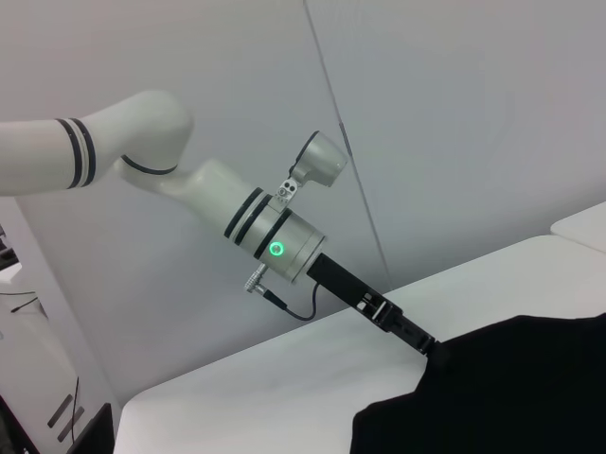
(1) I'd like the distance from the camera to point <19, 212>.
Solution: 26.9 inches
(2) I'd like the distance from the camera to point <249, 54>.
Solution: 27.1 inches
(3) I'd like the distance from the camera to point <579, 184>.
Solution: 32.0 inches
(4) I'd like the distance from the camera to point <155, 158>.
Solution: 18.8 inches
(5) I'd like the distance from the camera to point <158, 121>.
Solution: 18.3 inches
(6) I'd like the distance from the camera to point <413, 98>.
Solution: 29.1 inches
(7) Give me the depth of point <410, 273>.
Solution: 31.9 inches
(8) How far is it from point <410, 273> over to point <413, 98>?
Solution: 9.5 inches
